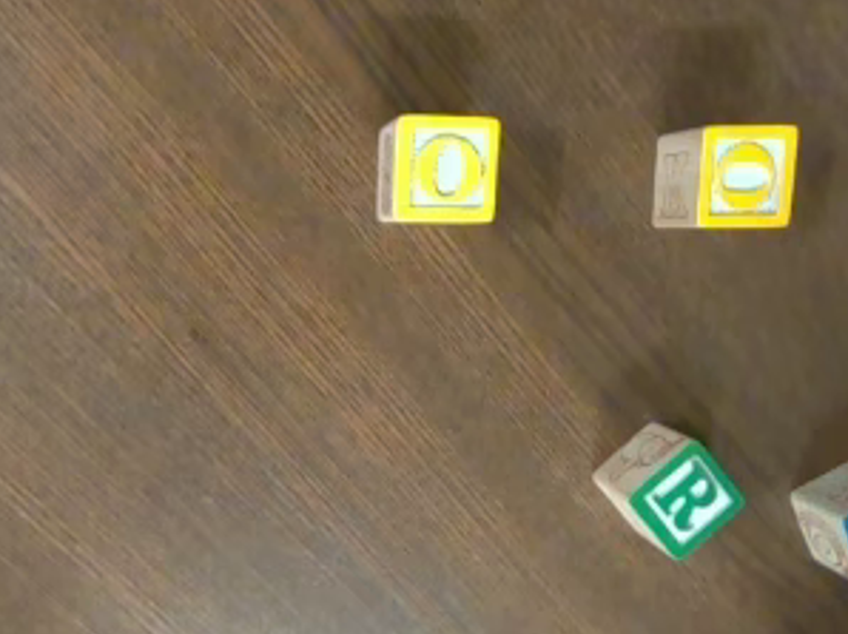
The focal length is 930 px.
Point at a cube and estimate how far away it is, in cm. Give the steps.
Pixel: (729, 160)
Edges: (725, 126), (725, 228)
Apparent span = 228 - 126 = 102 px
Real span ≈ 3.0 cm
Distance = focal length * real span / apparent span = 930 * 3.0 / 102 = 27.4 cm
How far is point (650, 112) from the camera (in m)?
0.30
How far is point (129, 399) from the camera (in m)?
0.31
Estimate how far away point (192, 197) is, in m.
0.29
